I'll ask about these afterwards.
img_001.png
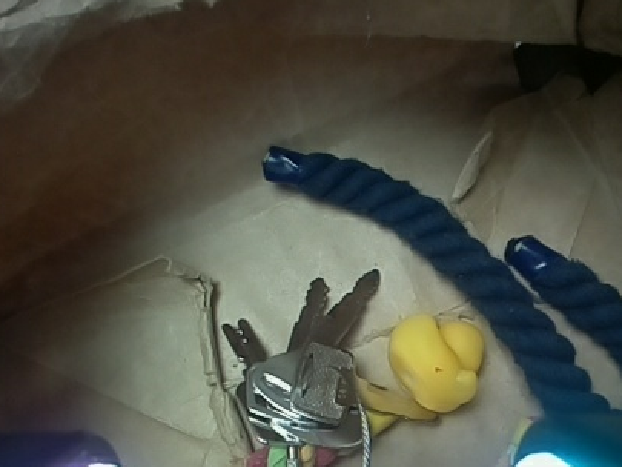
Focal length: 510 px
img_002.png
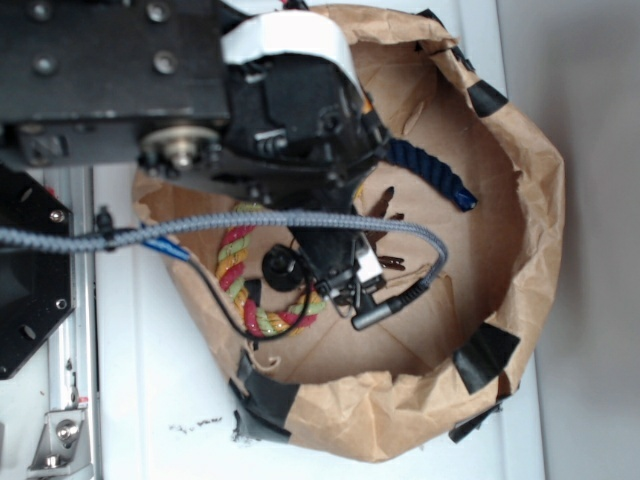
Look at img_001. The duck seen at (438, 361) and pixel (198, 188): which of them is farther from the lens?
pixel (198, 188)

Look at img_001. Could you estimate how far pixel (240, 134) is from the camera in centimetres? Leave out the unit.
19.3

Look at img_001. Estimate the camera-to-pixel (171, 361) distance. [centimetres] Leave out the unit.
18.2

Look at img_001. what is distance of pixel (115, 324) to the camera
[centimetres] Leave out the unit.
18.7

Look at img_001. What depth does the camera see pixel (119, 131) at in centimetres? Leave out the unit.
17.4

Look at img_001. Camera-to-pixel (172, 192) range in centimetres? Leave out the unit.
19.5

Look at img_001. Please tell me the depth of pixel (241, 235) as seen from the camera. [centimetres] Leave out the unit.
19.6

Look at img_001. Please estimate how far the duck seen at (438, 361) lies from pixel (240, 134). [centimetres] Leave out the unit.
10.9

